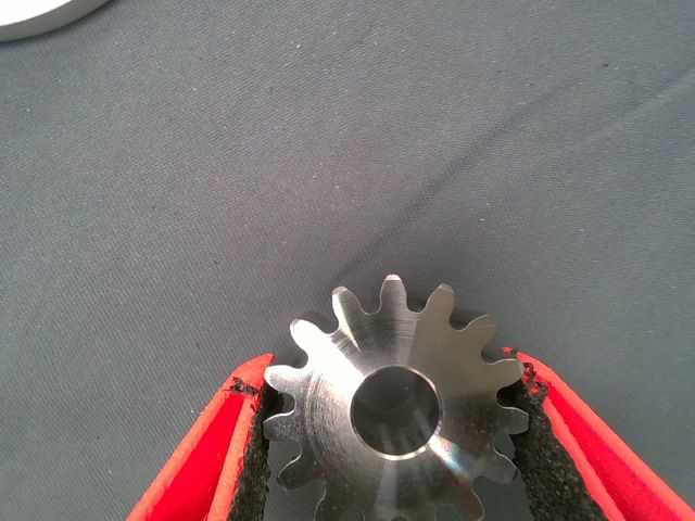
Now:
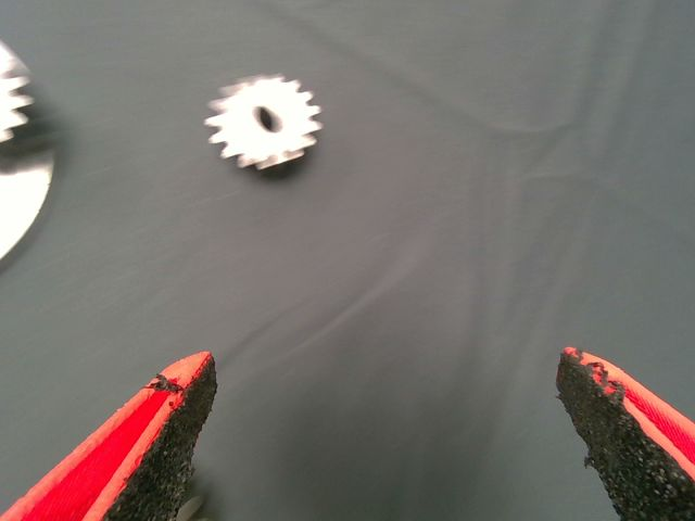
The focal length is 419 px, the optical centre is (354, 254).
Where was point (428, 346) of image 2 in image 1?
out of view
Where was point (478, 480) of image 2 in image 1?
out of view
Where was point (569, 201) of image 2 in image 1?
out of view
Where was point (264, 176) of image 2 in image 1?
out of view
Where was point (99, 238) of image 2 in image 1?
out of view
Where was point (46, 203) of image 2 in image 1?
out of view
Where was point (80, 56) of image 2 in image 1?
out of view
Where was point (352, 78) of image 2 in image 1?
out of view
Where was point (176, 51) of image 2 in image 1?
out of view
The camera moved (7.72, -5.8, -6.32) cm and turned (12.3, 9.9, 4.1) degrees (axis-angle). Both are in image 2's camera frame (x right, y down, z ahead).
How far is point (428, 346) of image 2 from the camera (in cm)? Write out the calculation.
Same point in image 1: out of view, so can't triangulate
Estimated depth ≈ 22.8 cm
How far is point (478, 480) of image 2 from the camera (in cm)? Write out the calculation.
Same point in image 1: out of view, so can't triangulate
Estimated depth ≈ 22.3 cm
